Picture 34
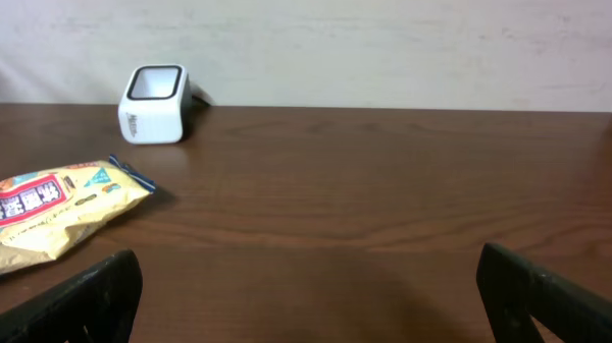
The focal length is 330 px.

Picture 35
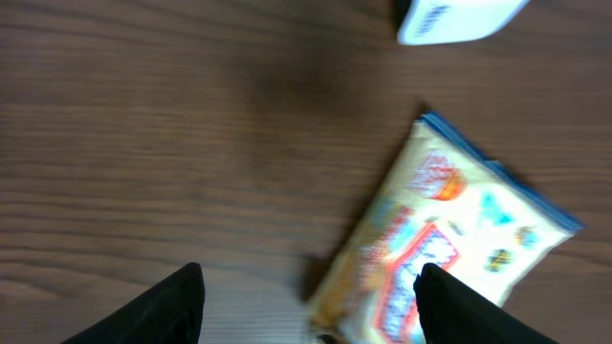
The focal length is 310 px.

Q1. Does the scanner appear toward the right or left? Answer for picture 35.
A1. right

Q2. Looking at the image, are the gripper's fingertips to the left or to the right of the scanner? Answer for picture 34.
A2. right

